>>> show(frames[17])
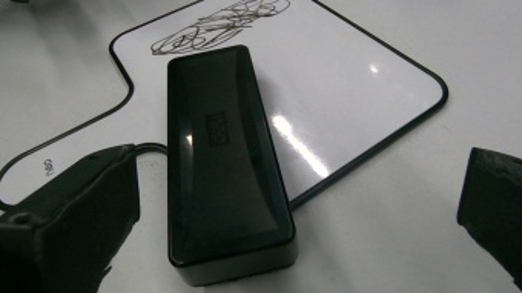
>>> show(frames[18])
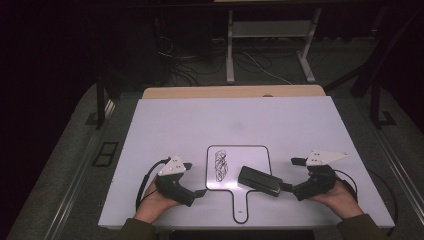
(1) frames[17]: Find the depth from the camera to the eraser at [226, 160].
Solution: Measured from the camera, the eraser at [226, 160] is 5.9 in away.
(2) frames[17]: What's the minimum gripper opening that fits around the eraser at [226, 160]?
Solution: The real width of the eraser at [226, 160] is roughly 1.9 in.
